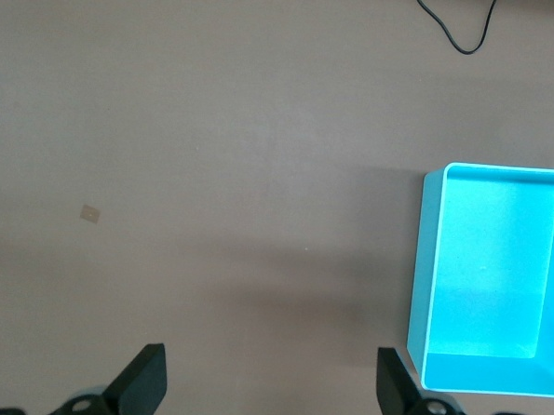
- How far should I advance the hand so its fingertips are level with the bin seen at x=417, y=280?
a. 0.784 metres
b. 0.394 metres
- b
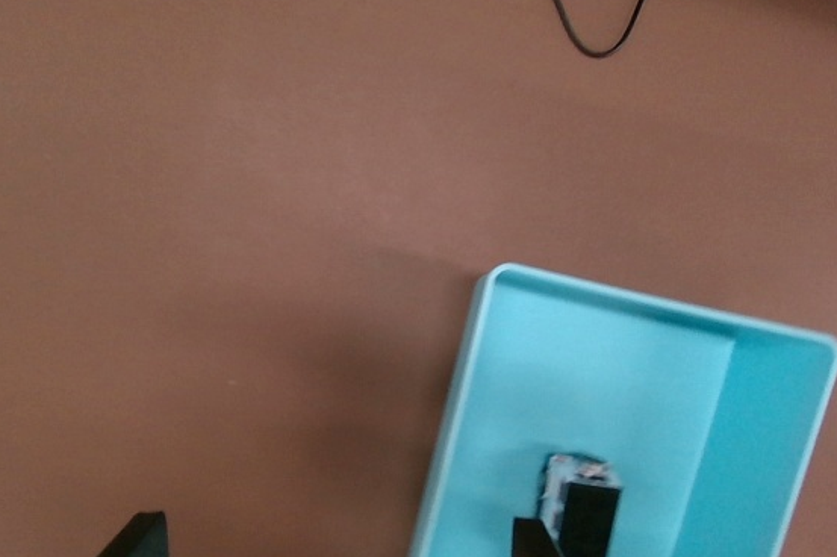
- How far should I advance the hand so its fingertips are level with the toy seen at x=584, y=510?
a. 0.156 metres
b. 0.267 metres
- b
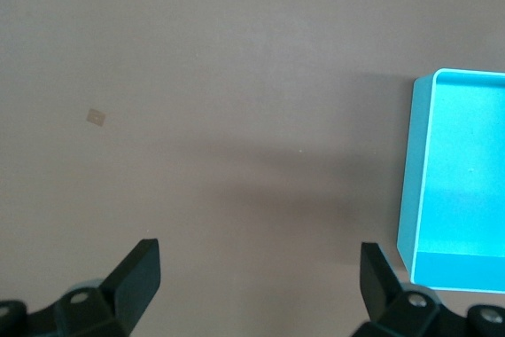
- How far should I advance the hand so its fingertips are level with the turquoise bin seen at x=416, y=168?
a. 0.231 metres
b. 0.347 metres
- b
